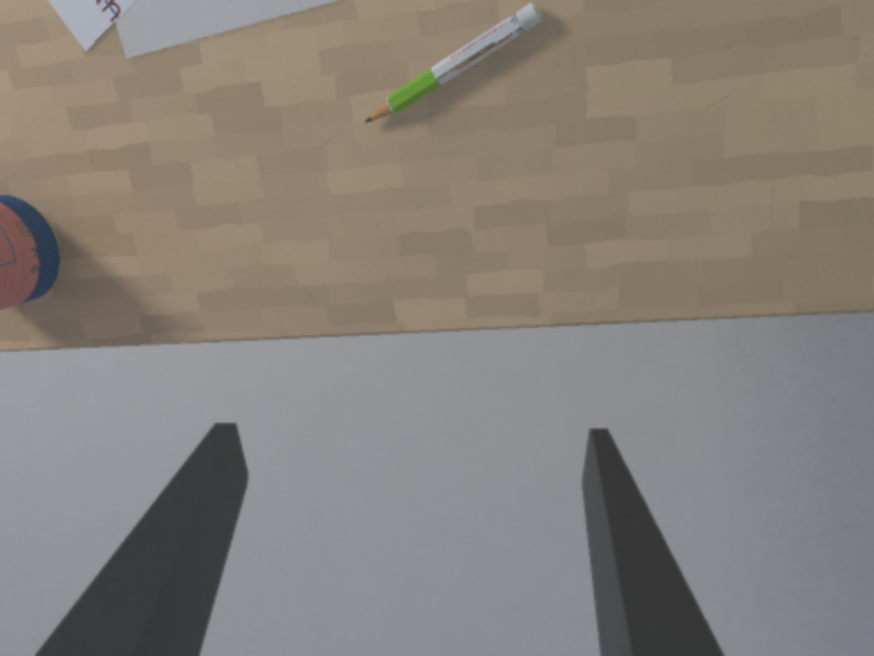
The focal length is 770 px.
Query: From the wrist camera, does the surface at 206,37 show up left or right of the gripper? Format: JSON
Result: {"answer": "left"}
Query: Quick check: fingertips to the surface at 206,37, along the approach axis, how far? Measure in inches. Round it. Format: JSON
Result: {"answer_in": 11}
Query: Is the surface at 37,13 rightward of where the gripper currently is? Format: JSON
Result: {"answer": false}
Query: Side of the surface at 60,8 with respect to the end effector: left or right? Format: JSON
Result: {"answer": "left"}
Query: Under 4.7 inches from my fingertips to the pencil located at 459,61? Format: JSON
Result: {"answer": false}
